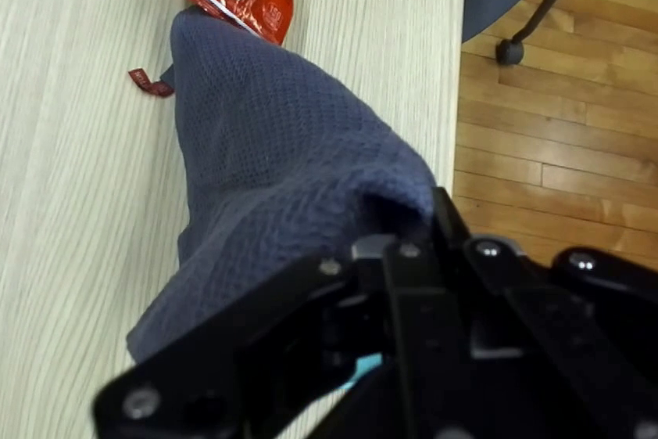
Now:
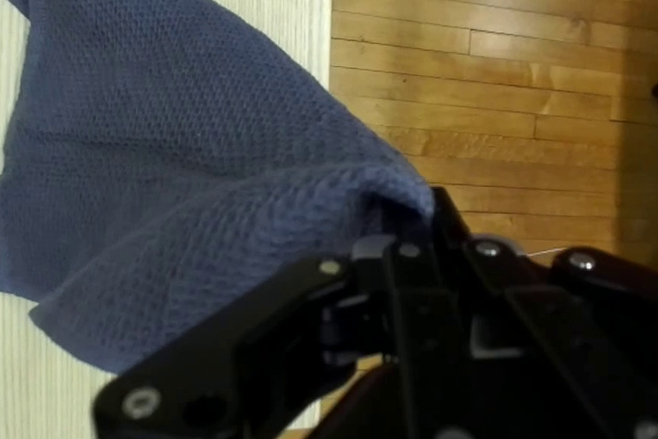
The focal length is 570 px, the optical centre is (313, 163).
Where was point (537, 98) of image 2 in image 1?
[609, 233]
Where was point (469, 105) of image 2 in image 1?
[541, 235]
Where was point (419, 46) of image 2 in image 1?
[492, 175]
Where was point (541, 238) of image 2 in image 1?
hidden
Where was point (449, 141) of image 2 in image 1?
hidden
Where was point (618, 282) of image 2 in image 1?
on the gripper
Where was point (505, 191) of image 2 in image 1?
hidden
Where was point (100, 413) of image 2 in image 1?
on the gripper
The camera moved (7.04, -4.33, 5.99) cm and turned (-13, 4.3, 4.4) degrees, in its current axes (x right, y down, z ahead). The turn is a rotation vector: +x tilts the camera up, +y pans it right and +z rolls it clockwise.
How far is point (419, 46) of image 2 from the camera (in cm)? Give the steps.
Match in image 1: (492, 175)
Lens distortion: small
Without the rotation = (492, 175) rotated by (13, -4.3, -4.4) degrees = (445, 33)
Parallax in x = 445 - 419 = 26 px
Pixels from centre = 445 - 313 = 132 px
Depth = (focal length × move right - pixels from centre × move ahead) / parallax = (570 × 7.04 - 132 × 5.99) / 26 = (4012.8 - 790.68) / 26 = 3222.12 / 26 = 123.9 cm
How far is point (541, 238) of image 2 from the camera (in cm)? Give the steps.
Match in image 1: hidden, so can't triangulate
Depth by eye ≈ 133.2 cm
